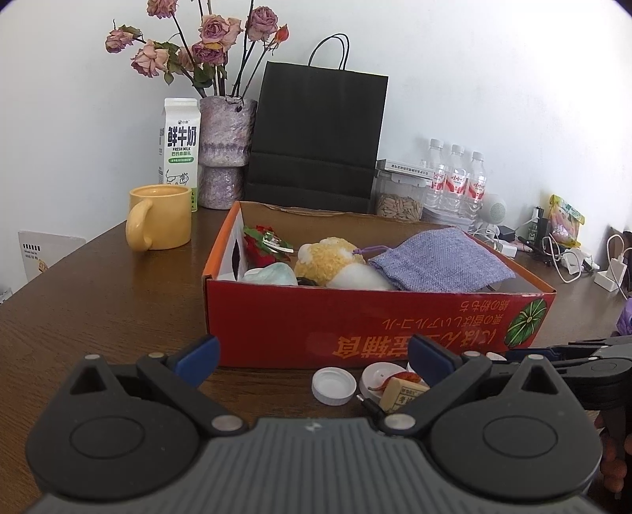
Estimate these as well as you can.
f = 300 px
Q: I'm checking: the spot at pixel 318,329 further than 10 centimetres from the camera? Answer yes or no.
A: Yes.
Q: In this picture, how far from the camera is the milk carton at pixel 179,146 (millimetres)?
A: Approximately 490 millimetres.
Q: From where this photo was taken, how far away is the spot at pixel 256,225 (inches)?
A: Somewhere near 15.2 inches.
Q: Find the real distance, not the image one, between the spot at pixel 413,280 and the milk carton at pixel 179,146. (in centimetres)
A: About 48.8 centimetres, straight-line.
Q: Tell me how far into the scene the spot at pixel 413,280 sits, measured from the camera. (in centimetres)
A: 23.5 centimetres, roughly.
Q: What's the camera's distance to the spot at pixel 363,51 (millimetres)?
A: Roughly 565 millimetres from the viewpoint.
